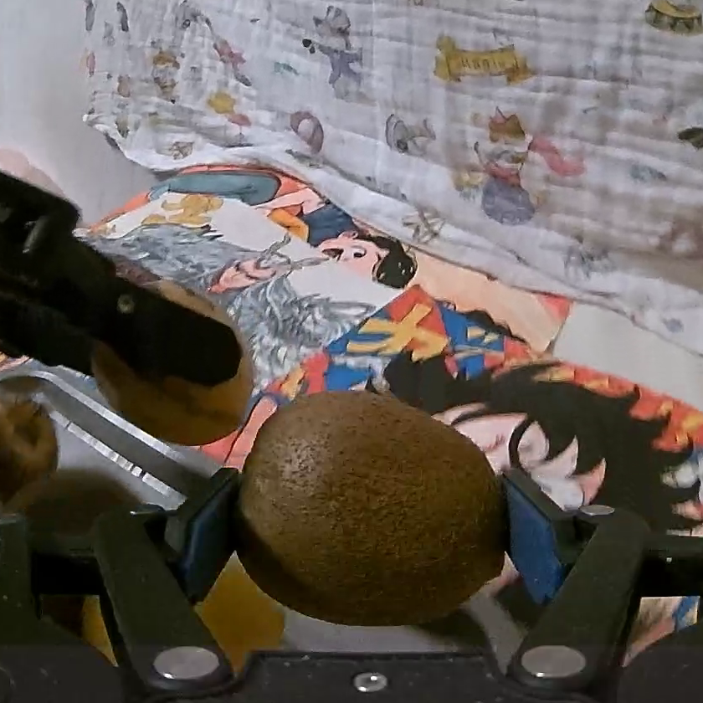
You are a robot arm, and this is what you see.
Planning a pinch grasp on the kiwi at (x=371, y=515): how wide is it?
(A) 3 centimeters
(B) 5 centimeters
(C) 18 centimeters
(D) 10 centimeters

B

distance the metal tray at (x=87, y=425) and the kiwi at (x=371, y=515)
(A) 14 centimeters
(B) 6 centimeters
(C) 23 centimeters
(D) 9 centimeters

C

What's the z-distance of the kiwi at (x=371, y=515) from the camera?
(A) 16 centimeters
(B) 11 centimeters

B

